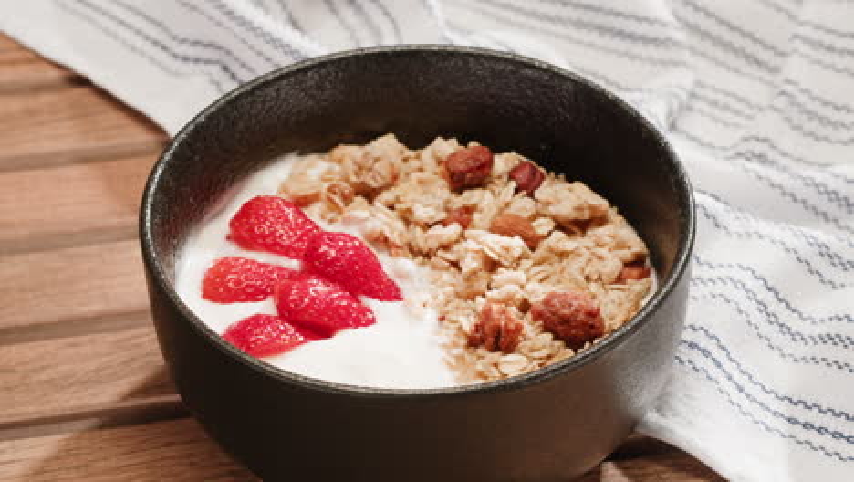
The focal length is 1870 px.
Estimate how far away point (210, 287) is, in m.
0.493
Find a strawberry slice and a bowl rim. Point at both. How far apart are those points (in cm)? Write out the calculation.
Strawberry slice: at (349, 265), depth ≈ 48.9 cm
Bowl rim: at (457, 389), depth ≈ 42.8 cm
Gap across the image ≈ 3.9 cm
Depth gap = 48.9 - 42.8 = 6.1 cm
Distance = sqrt(gap across the image^2 + depth gap^2) = sqrt(3.9^2 + 6.1^2) = 7.2 cm
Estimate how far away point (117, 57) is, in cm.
63.7
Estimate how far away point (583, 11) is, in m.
0.630
